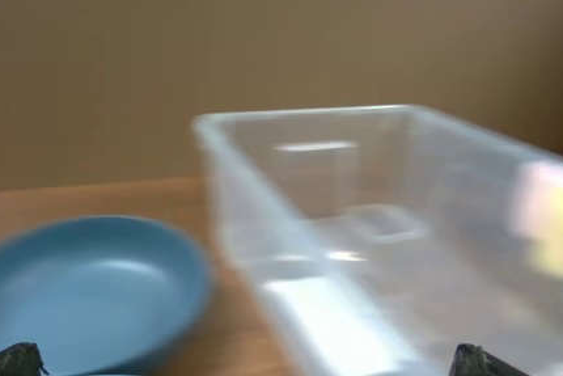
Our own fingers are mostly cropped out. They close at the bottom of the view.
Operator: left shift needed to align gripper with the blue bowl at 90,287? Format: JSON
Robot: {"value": true}
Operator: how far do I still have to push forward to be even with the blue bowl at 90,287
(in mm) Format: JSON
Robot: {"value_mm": 254}
